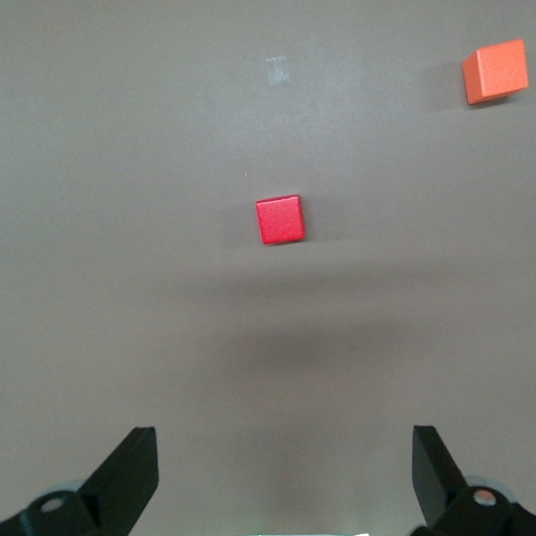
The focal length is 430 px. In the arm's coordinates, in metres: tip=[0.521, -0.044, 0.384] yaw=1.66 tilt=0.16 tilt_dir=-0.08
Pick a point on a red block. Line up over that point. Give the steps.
Red block: pixel (280, 218)
Going straight down, the gripper lands at: (312, 247)
Error right in the picture ≈ -0.034 m
Error up in the picture ≈ 0.043 m
Picture right, in the arm's axes = (cos(yaw), sin(yaw)) = (cos(1.66), sin(1.66)) = (-0.089, 0.996)
Picture up, in the arm's axes = (-sin(yaw), cos(yaw)) = (-0.996, -0.089)
Move = error right · picture right + error up · picture up = -0.034 · (-0.089, 0.996) + 0.043 · (-0.996, -0.089) = (-0.040, -0.038) m
New position = tip + move = (0.521, -0.044) + (-0.040, -0.038) = (0.481, -0.082) m
Distance to move = √((-0.040)² + (-0.038)²) = 0.055 m
Lined up to begin with (within 0.02 m)? 0.055 ≥ 0.02, so no
